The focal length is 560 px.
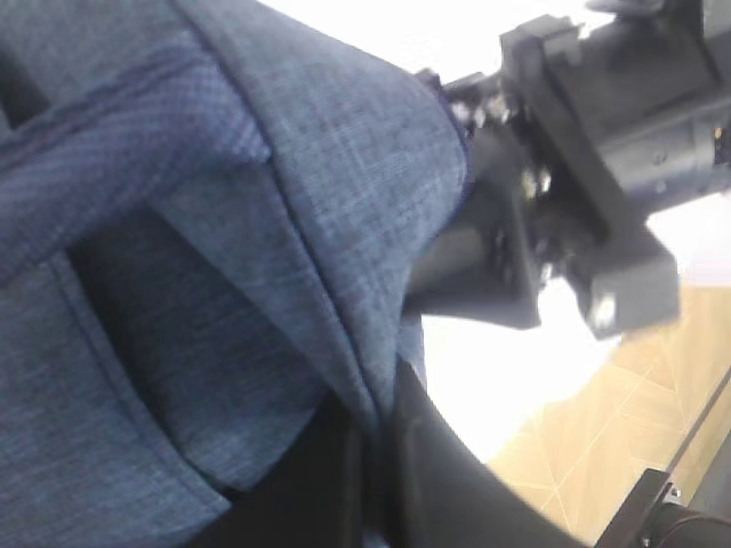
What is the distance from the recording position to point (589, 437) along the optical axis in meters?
1.800

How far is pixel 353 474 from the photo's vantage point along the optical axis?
3.06 inches

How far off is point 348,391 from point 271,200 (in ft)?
0.113

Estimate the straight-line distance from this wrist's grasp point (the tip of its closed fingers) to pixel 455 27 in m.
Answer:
0.381

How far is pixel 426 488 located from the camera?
0.073m

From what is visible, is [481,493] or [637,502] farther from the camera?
[637,502]

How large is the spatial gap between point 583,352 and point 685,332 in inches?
77.60

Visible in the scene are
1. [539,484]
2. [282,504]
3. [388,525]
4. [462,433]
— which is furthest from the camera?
[539,484]

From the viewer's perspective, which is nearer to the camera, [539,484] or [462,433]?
[462,433]

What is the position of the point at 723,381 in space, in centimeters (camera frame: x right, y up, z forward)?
(151.9, -53.7, 240.6)

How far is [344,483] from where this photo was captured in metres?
0.075

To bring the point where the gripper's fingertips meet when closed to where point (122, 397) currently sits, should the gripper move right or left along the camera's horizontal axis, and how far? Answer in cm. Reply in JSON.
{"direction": "left", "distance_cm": 4.6}

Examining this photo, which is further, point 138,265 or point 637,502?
point 637,502

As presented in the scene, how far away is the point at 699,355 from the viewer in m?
2.301

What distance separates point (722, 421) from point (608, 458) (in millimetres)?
876

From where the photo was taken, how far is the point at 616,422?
190.1 cm

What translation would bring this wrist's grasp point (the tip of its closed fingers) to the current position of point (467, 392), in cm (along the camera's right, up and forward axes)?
(8.0, -7.5, 33.3)

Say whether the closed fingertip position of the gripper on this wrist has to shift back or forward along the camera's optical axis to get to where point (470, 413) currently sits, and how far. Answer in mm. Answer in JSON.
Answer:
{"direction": "forward", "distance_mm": 336}

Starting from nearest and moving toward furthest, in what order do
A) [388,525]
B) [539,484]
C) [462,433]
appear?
[388,525] < [462,433] < [539,484]

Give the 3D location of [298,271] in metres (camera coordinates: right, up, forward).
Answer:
(-0.010, -0.002, 0.086)

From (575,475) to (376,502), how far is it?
1.881 meters

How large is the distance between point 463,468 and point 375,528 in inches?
1.09

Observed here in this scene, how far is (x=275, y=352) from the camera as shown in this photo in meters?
0.102

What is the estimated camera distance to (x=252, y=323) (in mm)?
100

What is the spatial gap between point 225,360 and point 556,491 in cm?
182.4

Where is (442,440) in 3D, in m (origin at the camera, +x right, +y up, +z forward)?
(0.012, -0.028, 0.086)

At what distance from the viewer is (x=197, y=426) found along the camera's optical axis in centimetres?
10.5
